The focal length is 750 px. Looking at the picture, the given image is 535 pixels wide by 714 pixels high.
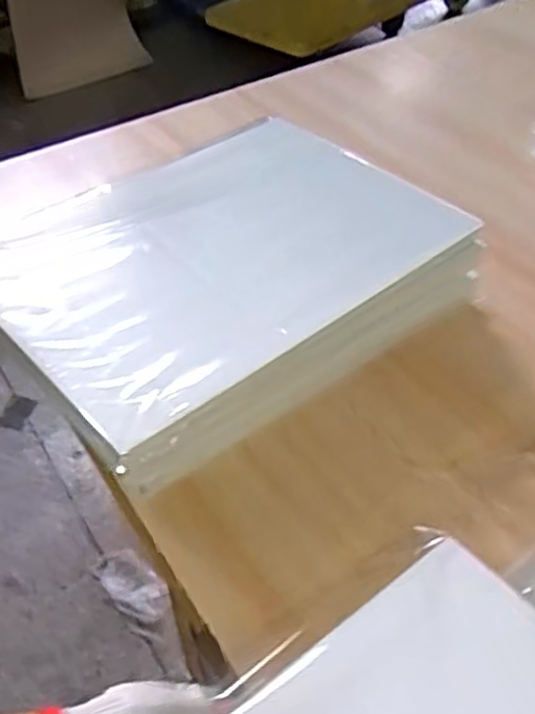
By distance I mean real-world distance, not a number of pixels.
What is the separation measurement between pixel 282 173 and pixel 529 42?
616mm

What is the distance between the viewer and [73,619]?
1544 millimetres

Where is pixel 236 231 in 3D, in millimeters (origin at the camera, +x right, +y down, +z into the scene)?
(-30, -120, 721)

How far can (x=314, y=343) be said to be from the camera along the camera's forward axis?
2.103 feet

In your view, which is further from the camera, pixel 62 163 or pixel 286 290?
pixel 62 163

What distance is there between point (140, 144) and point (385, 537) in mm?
753

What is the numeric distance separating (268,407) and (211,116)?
66.2 centimetres

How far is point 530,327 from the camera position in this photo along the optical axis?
821 mm

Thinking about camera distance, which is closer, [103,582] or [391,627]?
[391,627]

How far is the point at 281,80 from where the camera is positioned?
123.5 centimetres

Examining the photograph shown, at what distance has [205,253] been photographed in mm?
701

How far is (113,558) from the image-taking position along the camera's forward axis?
154.9 cm

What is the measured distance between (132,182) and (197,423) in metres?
0.319

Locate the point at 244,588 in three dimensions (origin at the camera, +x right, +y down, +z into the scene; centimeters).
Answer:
(-1.8, 18.6, 59.7)

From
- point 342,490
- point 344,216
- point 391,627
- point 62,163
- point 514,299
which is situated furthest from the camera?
point 62,163

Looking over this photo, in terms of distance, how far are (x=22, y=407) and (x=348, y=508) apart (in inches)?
55.15

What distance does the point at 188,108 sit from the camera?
119.1cm

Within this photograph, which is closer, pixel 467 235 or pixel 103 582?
pixel 467 235

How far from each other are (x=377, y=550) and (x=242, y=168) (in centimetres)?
41.7

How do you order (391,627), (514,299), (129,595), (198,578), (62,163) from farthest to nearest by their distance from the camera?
(129,595)
(62,163)
(514,299)
(198,578)
(391,627)

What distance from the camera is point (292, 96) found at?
46.36 inches

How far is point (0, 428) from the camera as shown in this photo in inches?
71.51

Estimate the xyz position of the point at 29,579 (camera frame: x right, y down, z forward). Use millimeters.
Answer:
(-488, 456, 1517)
